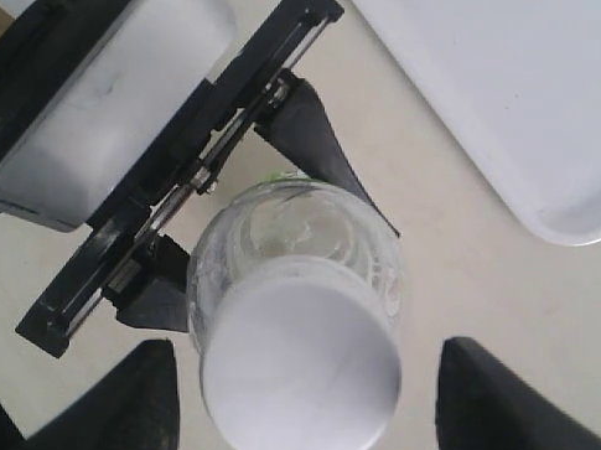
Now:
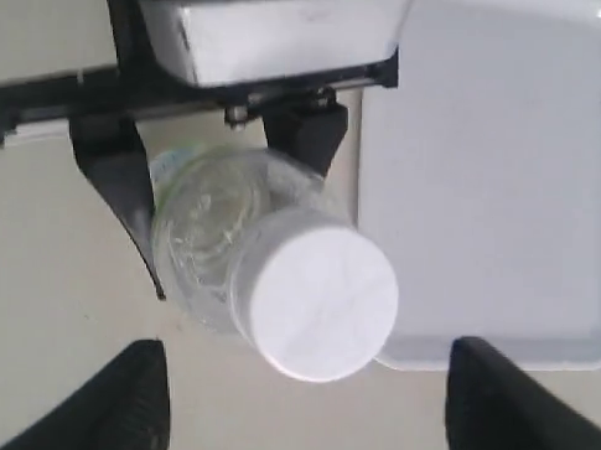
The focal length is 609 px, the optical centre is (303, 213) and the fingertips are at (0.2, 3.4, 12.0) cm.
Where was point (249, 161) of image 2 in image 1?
[226, 220]
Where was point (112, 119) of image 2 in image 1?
[128, 259]
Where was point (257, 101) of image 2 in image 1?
[208, 153]
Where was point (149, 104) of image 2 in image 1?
[142, 221]
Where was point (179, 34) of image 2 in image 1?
[14, 208]
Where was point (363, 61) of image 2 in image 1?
[215, 60]
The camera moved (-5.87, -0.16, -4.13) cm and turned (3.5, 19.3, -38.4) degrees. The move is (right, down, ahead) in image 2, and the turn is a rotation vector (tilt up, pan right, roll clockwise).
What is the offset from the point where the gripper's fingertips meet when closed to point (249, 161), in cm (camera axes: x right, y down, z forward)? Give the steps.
In image 1: (226, 220)
Lens distortion: small
Corrected for the turn = (226, 220) rotated by (-3.5, -19.3, 38.4) degrees = (17, 131)
Parallax in x = 17 - 249 = -232 px
Pixels from centre = 17 - 303 = -286 px
Depth = (focal length * move right - pixels from centre * move ahead) / parallax = (609 * (-5.87) - (-286) * (-4.13)) / (-232) = (-3574.83 - 1181.18) / (-232) = -4756.01 / (-232) = 20.5 cm
Right of the camera = (x - centre x) * depth / focal length = (249 - 303) * 20.5 / 609 = -1.8 cm
Down from the camera = (y - centre y) * depth / focal length = (161 - 213) * 20.5 / 609 = -1.8 cm
Offset = (right, down, depth) - fingertips = (-1.8, -1.8, 20.5) - (0.2, 3.4, 12.0) = (-2.0, -5.2, 8.5) cm
If I closed now, would that point be between the fingertips? no
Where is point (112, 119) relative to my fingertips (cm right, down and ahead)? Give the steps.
In image 1: (128, 259)
Lens distortion: small
Corrected for the turn = (128, 259) rotated by (-3.5, -19.3, 38.4) degrees = (-113, 91)
Parallax in x = -113 - 112 = -225 px
Pixels from centre = -113 - 303 = -416 px
Depth = (focal length * move right - pixels from centre * move ahead) / parallax = (609 * (-5.87) - (-416) * (-4.13)) / (-225) = (-3574.83 - 1718.08) / (-225) = -5292.91 / (-225) = 23.5 cm
Right of the camera = (x - centre x) * depth / focal length = (112 - 303) * 23.5 / 609 = -7.4 cm
Down from the camera = (y - centre y) * depth / focal length = (119 - 213) * 23.5 / 609 = -3.6 cm
Offset = (right, down, depth) - fingertips = (-7.4, -3.6, 23.5) - (0.2, 3.4, 12.0) = (-7.6, -7.0, 11.5) cm
If I closed now, would that point be between the fingertips? no
